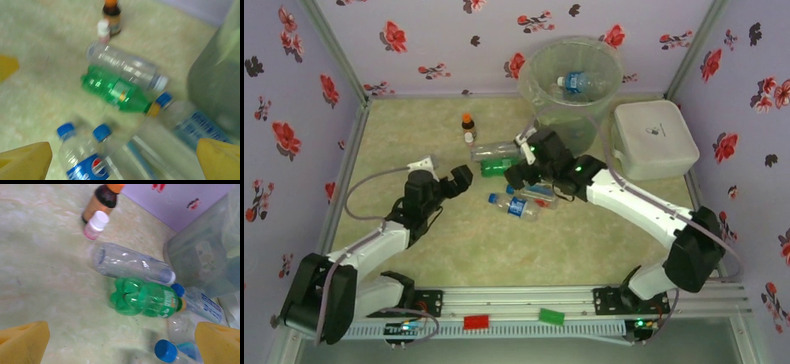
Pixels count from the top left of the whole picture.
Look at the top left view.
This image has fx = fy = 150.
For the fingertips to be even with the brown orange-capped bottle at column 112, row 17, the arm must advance 30 centimeters.
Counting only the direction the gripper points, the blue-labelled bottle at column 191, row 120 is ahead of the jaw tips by 14 centimeters.
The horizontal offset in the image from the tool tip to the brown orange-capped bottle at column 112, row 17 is 2 centimeters to the left.
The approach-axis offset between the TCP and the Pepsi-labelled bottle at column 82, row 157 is 9 centimeters.
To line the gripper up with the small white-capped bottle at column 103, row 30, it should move 4 centimeters to the left and 6 centimeters up.
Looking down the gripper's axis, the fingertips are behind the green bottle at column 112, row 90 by 17 centimeters.
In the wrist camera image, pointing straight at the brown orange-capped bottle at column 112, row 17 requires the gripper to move up.
